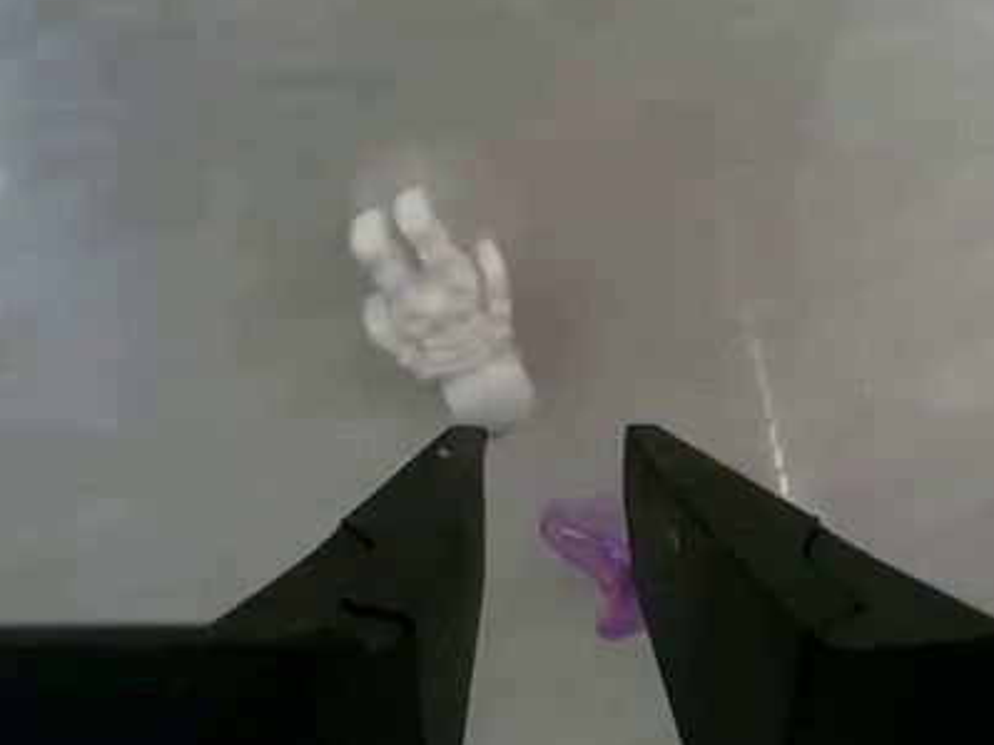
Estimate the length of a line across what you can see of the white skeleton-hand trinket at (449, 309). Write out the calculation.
Actual span ~ 1.9 cm
Edges: (364, 329), (510, 296)
Span in pixels = sqrt((510 - 364)**2 + (329 - 296)**2) = 150 px
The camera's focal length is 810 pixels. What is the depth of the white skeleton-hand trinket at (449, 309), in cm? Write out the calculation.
Depth = focal length * actual span / span in pixels = 810 * 1.9 / 150 = 10.3 cm
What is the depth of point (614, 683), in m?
0.163
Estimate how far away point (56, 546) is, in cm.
12.9
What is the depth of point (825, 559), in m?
0.068
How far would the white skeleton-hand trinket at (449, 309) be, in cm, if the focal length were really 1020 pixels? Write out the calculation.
Depth = focal length * actual span / span in pixels = 1020 * 1.9 / 150 = 12.9 cm
